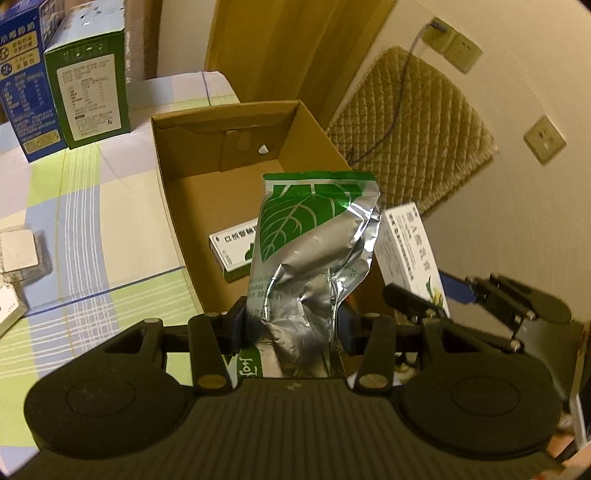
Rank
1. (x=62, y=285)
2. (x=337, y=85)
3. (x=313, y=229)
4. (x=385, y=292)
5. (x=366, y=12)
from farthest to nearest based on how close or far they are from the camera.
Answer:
(x=337, y=85)
(x=366, y=12)
(x=62, y=285)
(x=385, y=292)
(x=313, y=229)

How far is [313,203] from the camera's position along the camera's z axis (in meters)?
0.139

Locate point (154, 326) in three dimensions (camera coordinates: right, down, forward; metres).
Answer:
(-0.047, 0.031, 0.082)

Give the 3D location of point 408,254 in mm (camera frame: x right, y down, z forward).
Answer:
(85, 14, 192)

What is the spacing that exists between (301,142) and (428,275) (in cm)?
27.5

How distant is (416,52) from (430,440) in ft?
2.737

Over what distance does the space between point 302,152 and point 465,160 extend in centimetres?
41.0

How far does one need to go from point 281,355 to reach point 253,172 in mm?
371

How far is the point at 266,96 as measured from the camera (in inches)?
28.37

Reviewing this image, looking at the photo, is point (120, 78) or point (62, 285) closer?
point (62, 285)

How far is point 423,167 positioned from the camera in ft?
2.074

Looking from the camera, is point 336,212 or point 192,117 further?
point 192,117

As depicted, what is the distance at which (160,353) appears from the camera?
71 millimetres

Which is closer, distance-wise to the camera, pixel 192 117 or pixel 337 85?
pixel 192 117

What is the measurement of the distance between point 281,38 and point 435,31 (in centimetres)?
41.0

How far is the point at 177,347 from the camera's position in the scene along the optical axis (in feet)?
0.275

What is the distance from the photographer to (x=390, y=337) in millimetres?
82

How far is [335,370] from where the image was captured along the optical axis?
0.363 ft

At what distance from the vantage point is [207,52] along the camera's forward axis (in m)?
0.517

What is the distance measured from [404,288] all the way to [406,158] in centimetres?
57.9

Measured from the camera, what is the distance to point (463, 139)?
52.4 cm

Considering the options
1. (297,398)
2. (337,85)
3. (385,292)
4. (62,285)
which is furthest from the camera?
(337,85)

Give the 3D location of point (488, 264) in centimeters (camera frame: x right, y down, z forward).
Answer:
(53.4, 7.8, 61.7)
